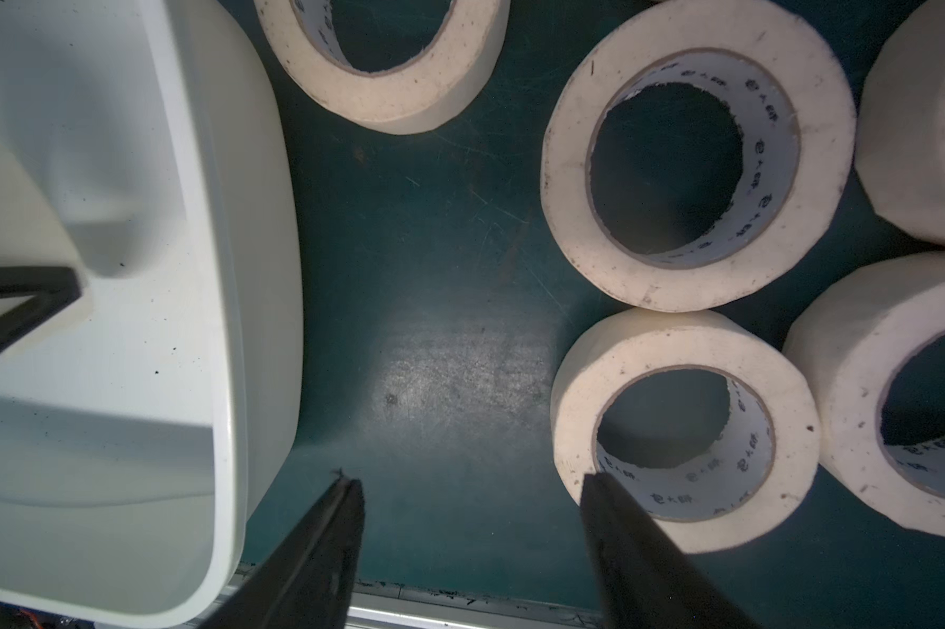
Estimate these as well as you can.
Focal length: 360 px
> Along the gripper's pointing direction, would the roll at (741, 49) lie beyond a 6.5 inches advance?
No.
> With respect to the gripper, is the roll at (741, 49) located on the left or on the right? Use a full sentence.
In the photo, the roll at (741, 49) is found to the right of the gripper.
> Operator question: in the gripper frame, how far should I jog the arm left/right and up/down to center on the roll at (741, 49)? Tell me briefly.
Shift 4.2 inches to the right and 4.3 inches up.
